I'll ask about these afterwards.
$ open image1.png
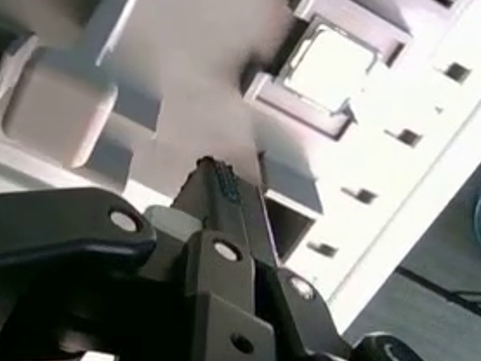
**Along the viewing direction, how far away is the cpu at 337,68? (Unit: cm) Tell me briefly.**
Around 34.1 cm.

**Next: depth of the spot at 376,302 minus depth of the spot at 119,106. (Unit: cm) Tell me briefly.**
Just about 115.1 cm.

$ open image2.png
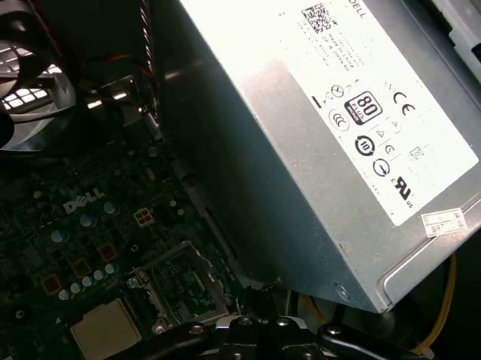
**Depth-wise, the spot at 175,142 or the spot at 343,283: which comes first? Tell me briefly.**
The spot at 343,283.

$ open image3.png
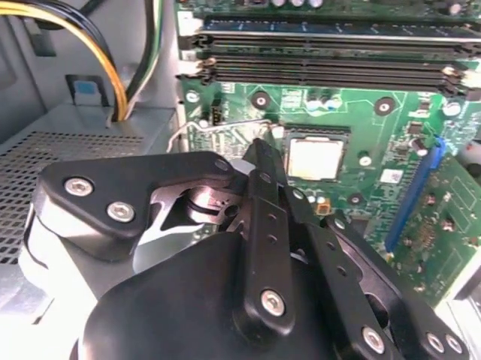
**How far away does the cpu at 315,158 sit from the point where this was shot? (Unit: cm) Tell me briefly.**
20.0 cm.

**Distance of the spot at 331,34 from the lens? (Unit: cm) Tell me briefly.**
Somewhere near 13.2 cm.

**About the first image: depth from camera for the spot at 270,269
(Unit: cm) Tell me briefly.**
Around 13.2 cm.

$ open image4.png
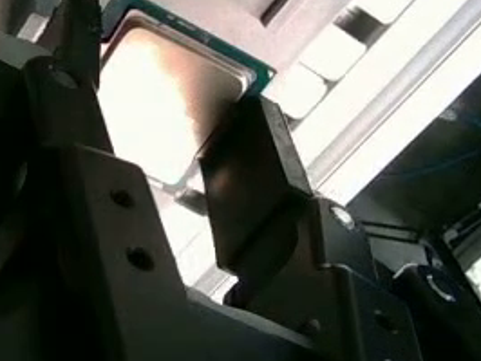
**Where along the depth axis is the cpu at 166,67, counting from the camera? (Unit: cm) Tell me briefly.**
Depth: 14.5 cm.

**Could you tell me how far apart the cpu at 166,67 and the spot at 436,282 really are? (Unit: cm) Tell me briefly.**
approx 6.4 cm

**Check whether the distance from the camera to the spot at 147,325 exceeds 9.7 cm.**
Nope

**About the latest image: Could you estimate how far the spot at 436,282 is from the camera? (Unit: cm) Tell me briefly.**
About 12.3 cm from the camera.

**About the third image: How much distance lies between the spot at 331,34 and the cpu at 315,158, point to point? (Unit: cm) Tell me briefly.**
I get 8.6 cm.

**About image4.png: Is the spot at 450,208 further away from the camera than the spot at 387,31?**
Yep

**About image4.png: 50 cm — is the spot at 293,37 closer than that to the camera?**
Yep

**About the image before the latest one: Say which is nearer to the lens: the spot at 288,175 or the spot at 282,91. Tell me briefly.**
That would be the spot at 282,91.

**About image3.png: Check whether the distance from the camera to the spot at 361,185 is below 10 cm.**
Nope

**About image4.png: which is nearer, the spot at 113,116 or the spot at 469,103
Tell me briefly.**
The spot at 113,116.

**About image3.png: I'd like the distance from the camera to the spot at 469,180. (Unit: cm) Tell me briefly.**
Approximately 15.6 cm.

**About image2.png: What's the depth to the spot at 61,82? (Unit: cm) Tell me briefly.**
It's about 13.9 cm away.

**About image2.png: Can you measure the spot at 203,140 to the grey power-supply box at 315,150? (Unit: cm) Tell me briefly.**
Straight line: 7.5 cm.

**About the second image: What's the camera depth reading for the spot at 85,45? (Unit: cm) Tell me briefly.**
About 13.6 cm from the camera.

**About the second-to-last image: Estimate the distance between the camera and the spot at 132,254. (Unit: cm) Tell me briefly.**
Estimated at 7.6 cm.

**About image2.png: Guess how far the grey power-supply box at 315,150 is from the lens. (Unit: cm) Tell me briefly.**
It's roughly 8.8 cm from the lens.

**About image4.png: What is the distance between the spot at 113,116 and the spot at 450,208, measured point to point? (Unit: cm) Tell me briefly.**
approx 128.3 cm

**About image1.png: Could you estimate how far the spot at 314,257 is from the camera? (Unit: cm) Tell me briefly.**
Somewhere near 41.3 cm.

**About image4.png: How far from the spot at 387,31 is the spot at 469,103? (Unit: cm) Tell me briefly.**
Approximately 114.7 cm.

